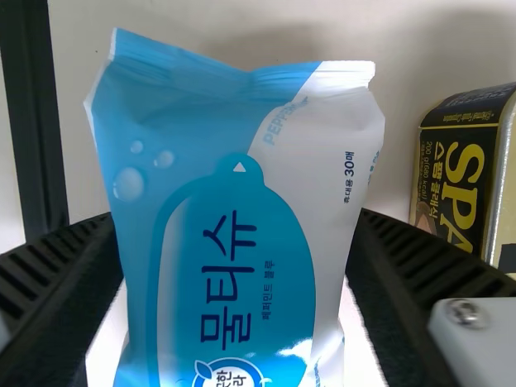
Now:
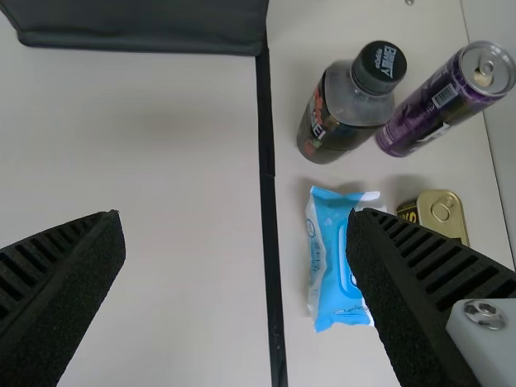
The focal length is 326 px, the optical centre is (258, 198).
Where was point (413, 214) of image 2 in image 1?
[473, 152]
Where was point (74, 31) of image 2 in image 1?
out of view
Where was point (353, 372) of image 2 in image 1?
out of view
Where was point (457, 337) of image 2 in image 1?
on the gripper
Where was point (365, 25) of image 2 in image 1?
out of view
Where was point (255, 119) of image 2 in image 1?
out of view
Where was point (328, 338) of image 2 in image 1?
out of view
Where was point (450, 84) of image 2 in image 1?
out of view
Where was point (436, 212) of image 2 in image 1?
out of view
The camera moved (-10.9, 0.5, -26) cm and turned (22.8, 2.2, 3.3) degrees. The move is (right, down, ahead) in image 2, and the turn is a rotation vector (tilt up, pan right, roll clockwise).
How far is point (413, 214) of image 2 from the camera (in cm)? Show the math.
Match in image 1: (473, 152)
Lens distortion: small
With the camera's turn undone = (473, 152) rotated by (-22.8, -2.2, -3.3) degrees = (460, 271)
Parallax in y = 271 - 214 = 57 px
Pixels from centre = 271 - 198 = 73 px
Depth = (focal length · move down - pixels from centre · move ahead) / parallax = (326 · 0.5 - 73 · (-26)) / 57 = (163 - (-1898)) / 57 = 2061 / 57 = 36.2 cm
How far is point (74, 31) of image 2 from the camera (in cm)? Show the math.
Match in image 1: out of view, so can't triangulate
Depth by eye ≈ 38.5 cm
